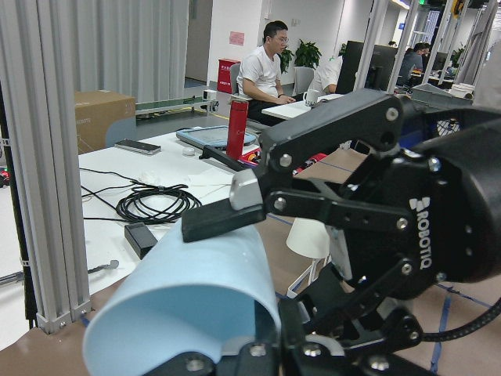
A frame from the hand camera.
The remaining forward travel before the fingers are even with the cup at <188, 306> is 1.0 in.
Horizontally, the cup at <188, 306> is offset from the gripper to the left.
